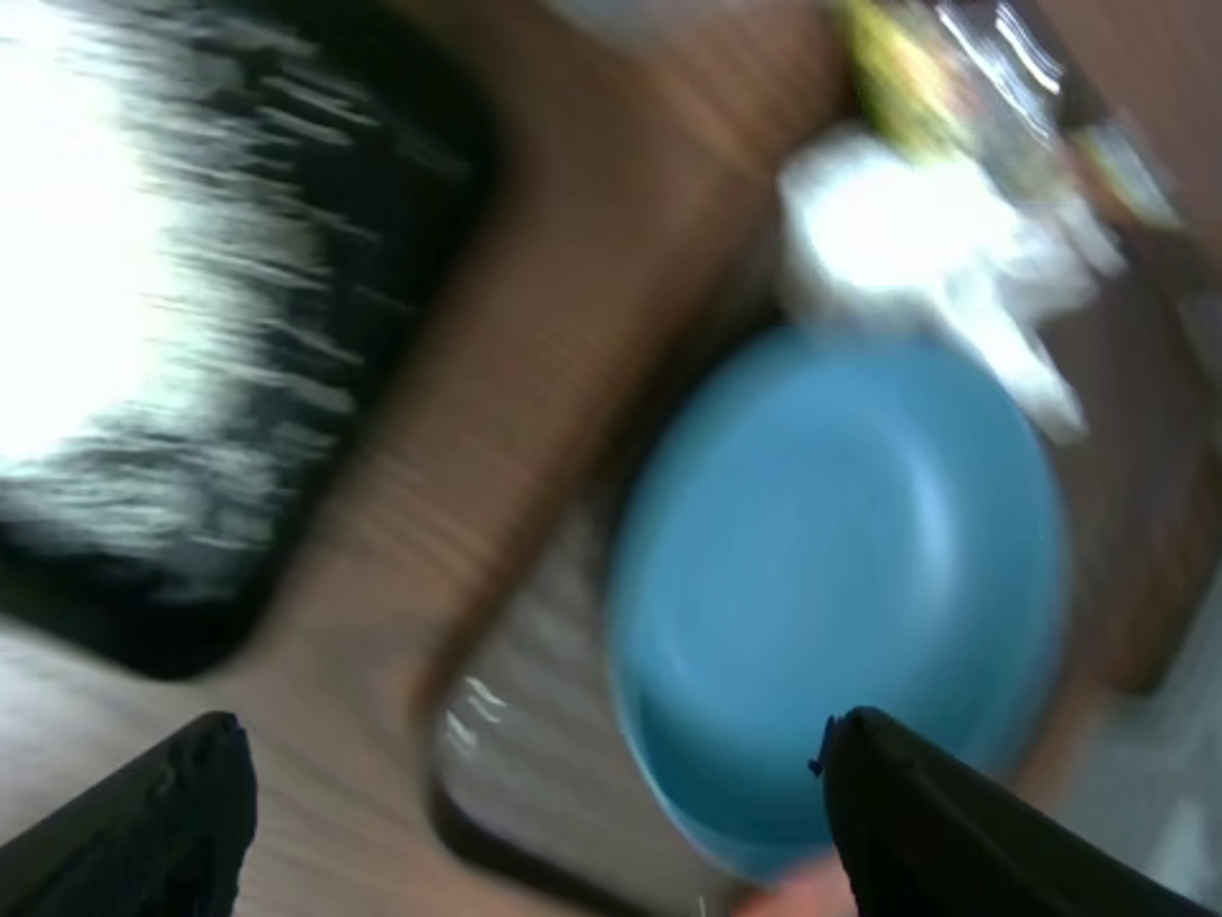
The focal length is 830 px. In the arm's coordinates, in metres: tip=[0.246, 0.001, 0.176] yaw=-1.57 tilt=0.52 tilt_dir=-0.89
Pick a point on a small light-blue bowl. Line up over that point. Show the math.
Small light-blue bowl: pixel (841, 559)
Spot straight below the gripper: (289, 491)
Gap right in the image ≈ 0.229 m
Gap up in the image ≈ -0.043 m
Image right, in the arm's axes = (cos(yaw), sin(yaw)) = (cos(-1.57), sin(-1.57)) = (0.001, -1.000)
Image up, in the arm's axes = (-sin(yaw), cos(yaw)) = (1.000, 0.001)
Move = gap right × image right + gap up × image up = 0.229 × (0.001, -1.000) + (-0.043) × (1.000, 0.001) = (-0.043, -0.229) m
New position = tip + move = (0.246, 0.001) + (-0.043, -0.229) = (0.203, -0.228) m
Length of the move = √((-0.043)² + (-0.229)²) = 0.233 m
Lined up before moving (within 0.02 m)? 0.233 ≥ 0.02, so no
